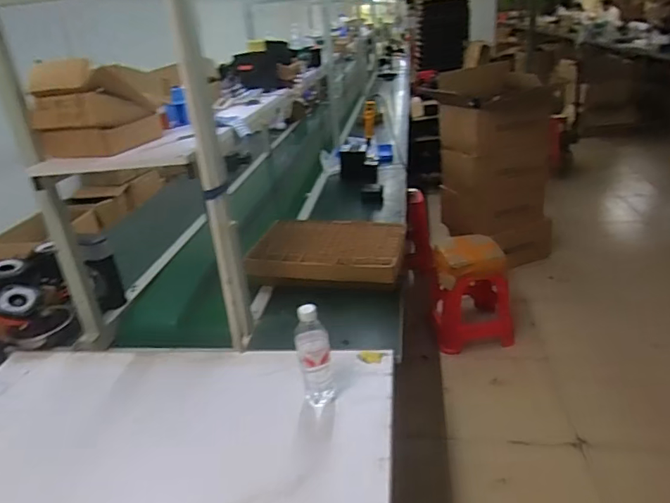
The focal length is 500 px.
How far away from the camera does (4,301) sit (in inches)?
56.89

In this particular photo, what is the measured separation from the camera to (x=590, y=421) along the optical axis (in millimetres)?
2004

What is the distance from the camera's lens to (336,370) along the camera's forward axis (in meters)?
1.171

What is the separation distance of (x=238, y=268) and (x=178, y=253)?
2.192 feet

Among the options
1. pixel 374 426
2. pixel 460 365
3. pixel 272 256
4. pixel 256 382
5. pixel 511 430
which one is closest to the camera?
pixel 374 426

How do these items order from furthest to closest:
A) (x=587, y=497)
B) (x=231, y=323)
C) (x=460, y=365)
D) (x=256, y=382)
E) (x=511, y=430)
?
1. (x=460, y=365)
2. (x=511, y=430)
3. (x=587, y=497)
4. (x=231, y=323)
5. (x=256, y=382)

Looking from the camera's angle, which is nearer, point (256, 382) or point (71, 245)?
point (256, 382)

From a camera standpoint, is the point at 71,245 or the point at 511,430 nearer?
the point at 71,245

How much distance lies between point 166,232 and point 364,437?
190.8 cm

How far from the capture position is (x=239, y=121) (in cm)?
143.6

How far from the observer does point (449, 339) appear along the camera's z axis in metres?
2.503

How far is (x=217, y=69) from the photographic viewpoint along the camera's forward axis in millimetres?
1911

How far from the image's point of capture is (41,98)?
1.184 meters

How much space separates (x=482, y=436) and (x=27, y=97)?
84.17 inches

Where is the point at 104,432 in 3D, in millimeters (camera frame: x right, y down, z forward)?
(-491, 386, 1066)

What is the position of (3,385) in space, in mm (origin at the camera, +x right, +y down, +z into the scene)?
(-845, 342, 1275)

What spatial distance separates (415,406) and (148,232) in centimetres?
156.1

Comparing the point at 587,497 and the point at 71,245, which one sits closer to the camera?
the point at 71,245

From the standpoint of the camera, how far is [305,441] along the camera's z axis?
3.279 ft

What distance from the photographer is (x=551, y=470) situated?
200.4cm

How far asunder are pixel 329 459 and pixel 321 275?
0.605 m

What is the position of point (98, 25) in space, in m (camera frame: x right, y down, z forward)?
(-0.858, -0.822, 1.818)

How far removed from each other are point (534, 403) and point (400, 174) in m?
1.303
